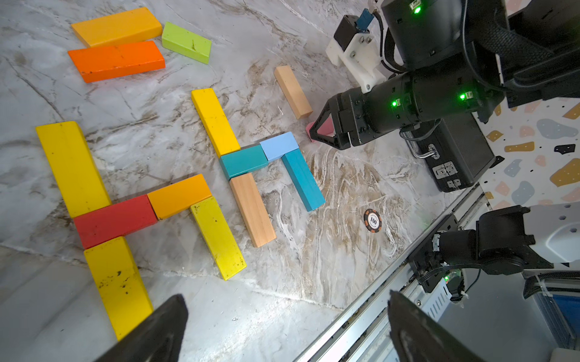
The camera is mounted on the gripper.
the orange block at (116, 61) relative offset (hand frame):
Left 20 cm, up 10 cm and forward 22 cm
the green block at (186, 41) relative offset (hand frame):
Left 14 cm, up 13 cm and forward 28 cm
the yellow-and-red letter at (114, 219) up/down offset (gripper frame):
Down 3 cm
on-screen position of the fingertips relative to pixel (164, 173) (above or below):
Below
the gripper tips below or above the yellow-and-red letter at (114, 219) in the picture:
Below
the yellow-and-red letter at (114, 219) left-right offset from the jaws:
Left 17 cm
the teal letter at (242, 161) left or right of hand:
Left
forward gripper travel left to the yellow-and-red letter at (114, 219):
10 cm
